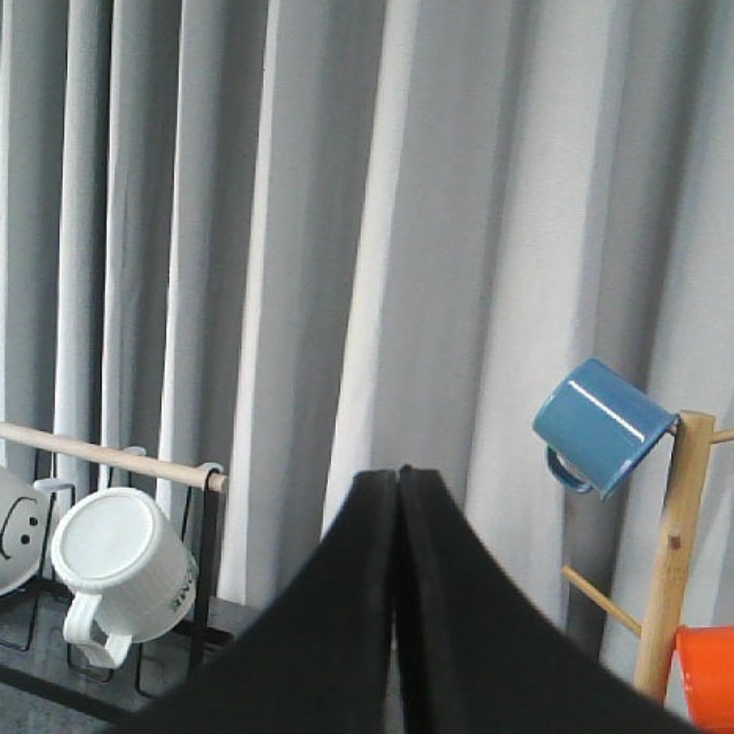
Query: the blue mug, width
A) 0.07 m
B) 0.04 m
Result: A
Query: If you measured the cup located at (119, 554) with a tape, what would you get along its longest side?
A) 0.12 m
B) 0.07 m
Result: A
